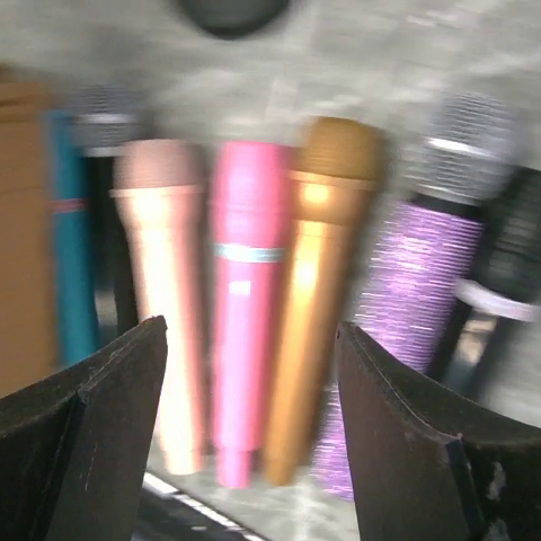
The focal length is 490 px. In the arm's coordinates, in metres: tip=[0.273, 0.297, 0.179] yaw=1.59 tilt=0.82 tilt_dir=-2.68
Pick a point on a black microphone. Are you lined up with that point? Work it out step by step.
Black microphone: at (532, 214)
Spot straight below the gripper: (374, 261)
Error right in the picture ~ 0.083 m
Error up in the picture ~ 0.032 m
Picture right, in the arm's axes = (cos(yaw), sin(yaw)) = (cos(1.59), sin(1.59)) = (-0.019, 1.000)
Picture up, in the arm's axes = (-sin(yaw), cos(yaw)) = (-1.000, -0.019)
Move = error right * picture right + error up * picture up = 0.083 * (-0.019, 1.000) + 0.032 * (-1.000, -0.019) = (-0.034, 0.082) m
New position = tip + move = (0.273, 0.297) + (-0.034, 0.082) = (0.239, 0.379) m
Length of the move = sqrt((-0.034)**2 + 0.082**2) = 0.089 m
Lined up (within 0.02 m)? 0.089 >= 0.02, so no
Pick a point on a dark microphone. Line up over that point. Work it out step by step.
Dark microphone: at (105, 106)
Spot straight below the gripper: (374, 261)
Error right in the picture ~ -0.176 m
Error up in the picture ~ 0.099 m
Picture right, in the arm's axes = (cos(yaw), sin(yaw)) = (cos(1.59), sin(1.59)) = (-0.019, 1.000)
Picture up, in the arm's axes = (-sin(yaw), cos(yaw)) = (-1.000, -0.019)
Move = error right * picture right + error up * picture up = -0.176 * (-0.019, 1.000) + 0.099 * (-1.000, -0.019) = (-0.096, -0.178) m
New position = tip + move = (0.273, 0.297) + (-0.096, -0.178) = (0.177, 0.119) m
Length of the move = sqrt((-0.096)**2 + (-0.178)**2) = 0.202 m
Lined up before moving (within 0.02 m)? 0.202 >= 0.02, so no
